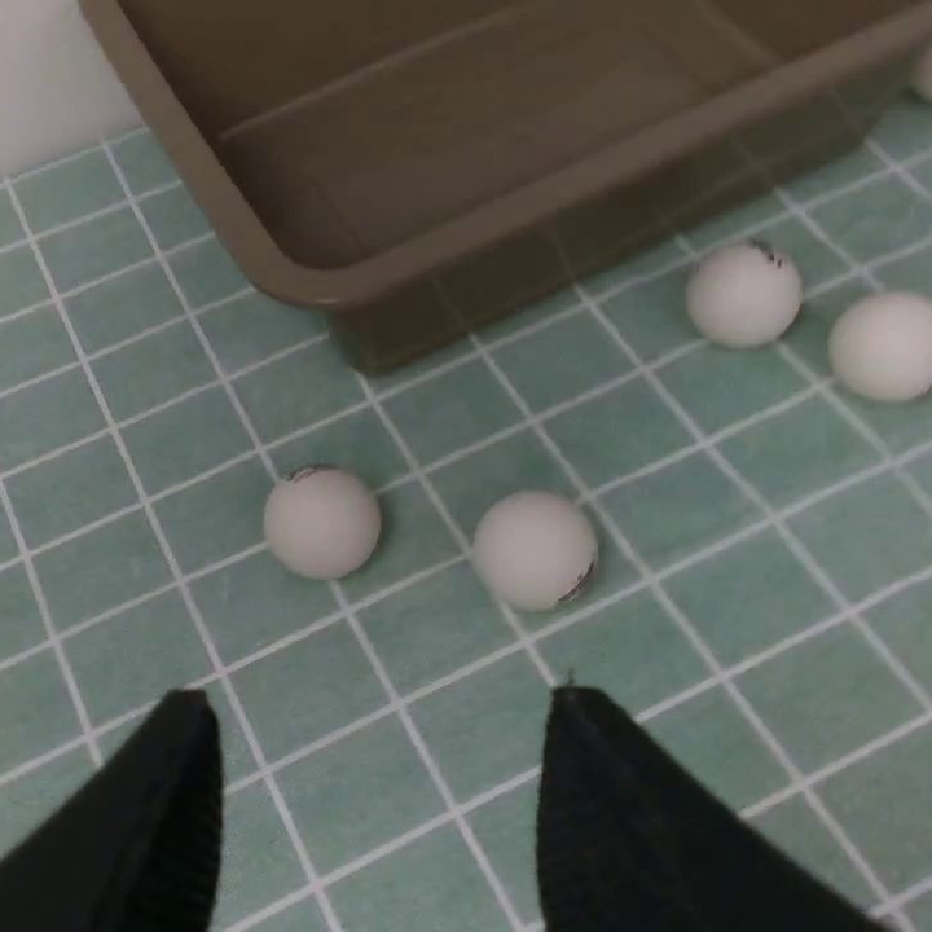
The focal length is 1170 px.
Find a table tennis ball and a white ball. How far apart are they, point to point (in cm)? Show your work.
Table tennis ball: pixel (743, 295), depth ~ 43.9 cm
White ball: pixel (536, 539), depth ~ 38.8 cm
Gap in the image plane ~ 12.3 cm
Depth gap = 43.9 - 38.8 = 5.1 cm
Straight-line distance = sqrt(gap in the image plane**2 + depth gap**2) = sqrt(12.3**2 + 5.1**2) = 13.3 cm
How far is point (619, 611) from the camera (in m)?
0.401
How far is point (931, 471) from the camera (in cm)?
43.1
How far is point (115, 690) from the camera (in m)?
0.395
